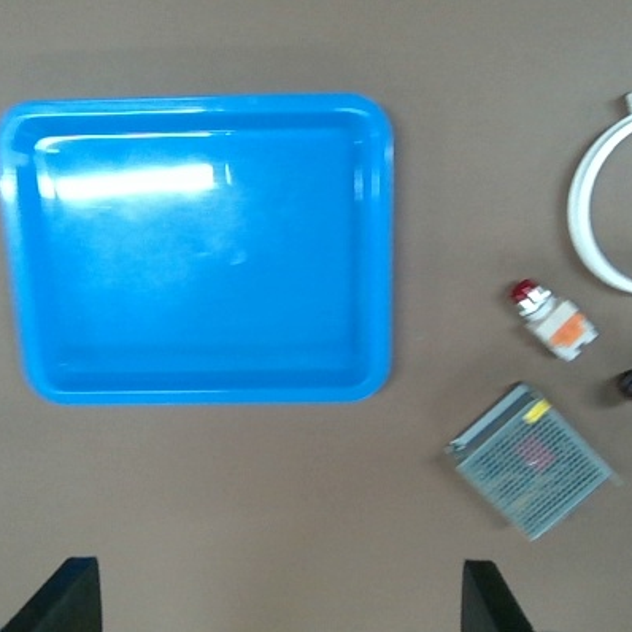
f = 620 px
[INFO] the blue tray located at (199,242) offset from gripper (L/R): 3.9 in to the left.
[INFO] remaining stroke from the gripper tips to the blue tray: 16.1 in.
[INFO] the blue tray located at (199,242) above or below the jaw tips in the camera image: Above.
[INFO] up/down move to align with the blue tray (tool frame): 5.3 in up.
